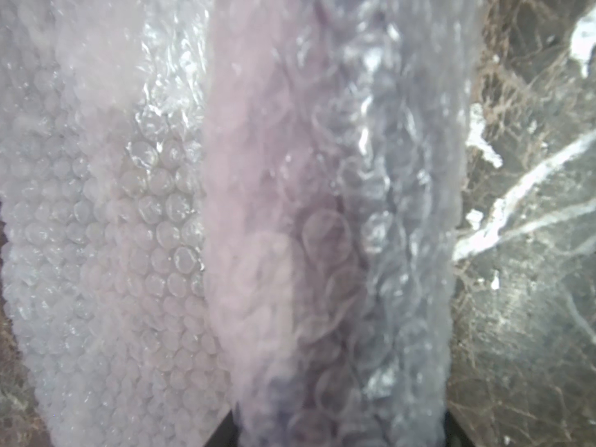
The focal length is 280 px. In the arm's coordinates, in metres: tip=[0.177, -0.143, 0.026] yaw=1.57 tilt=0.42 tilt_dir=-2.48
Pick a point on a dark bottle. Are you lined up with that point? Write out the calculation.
Dark bottle: at (291, 423)
Where the gripper would land: (351, 368)
Error right in the picture ≈ -0.001 m
Error up in the picture ≈ 0.020 m (measured parallel to the ground, though from here the point appears below the landing spot)
Picture right, in the arm's axes = (cos(yaw), sin(yaw)) = (cos(1.57), sin(1.57)) = (0.001, 1.000)
Picture up, in the arm's axes = (-sin(yaw), cos(yaw)) = (-1.000, 0.001)
Move = error right × picture right + error up × picture up = -0.001 × (0.001, 1.000) + 0.020 × (-1.000, 0.001) = (-0.020, -0.001) m
Target = tip + move = (0.177, -0.143) + (-0.020, -0.001) = (0.157, -0.144) m
Length of the move = √((-0.020)² + (-0.001)²) = 0.02002 m
Lined up (within 0.02 m)? 0.02002 ≥ 0.02, so no
